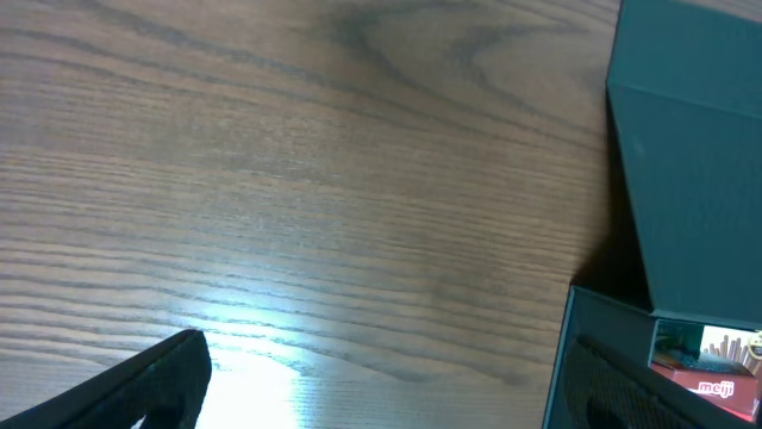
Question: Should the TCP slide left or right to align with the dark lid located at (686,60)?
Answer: right

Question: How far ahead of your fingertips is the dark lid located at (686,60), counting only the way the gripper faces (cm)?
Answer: 27.0 centimetres

